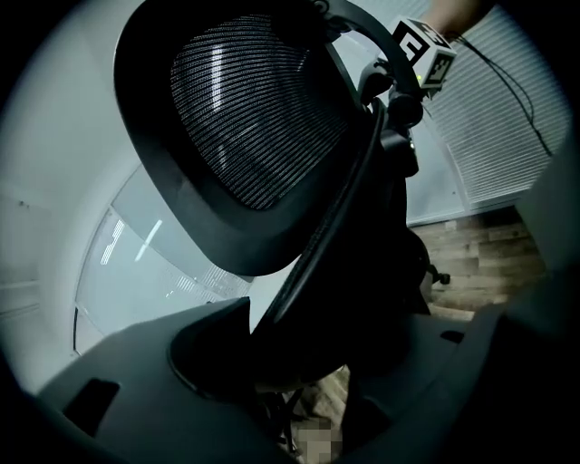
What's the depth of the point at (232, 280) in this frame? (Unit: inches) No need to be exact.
The depth is 44 inches.
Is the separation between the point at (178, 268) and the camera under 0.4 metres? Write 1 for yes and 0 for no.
0
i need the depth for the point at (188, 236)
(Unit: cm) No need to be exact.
The camera is 103 centimetres from the point at (188, 236).
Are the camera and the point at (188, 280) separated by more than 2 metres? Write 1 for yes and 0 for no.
0
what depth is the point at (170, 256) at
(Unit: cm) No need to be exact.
Its depth is about 95 centimetres.
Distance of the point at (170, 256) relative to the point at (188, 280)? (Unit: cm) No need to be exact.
approx 26 centimetres
